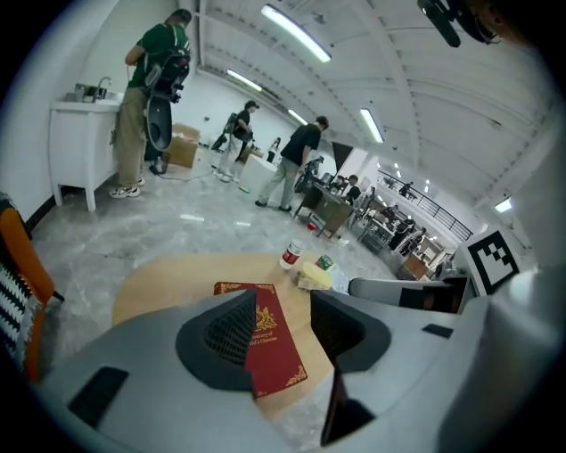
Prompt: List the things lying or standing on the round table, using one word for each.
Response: Book, bottle, packets

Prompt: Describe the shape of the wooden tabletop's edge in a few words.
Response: Rounded and curved

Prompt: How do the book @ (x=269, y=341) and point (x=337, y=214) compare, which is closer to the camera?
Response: The book @ (x=269, y=341)

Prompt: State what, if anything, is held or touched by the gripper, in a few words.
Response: Nothing clearly held; its jaws are open over a red book

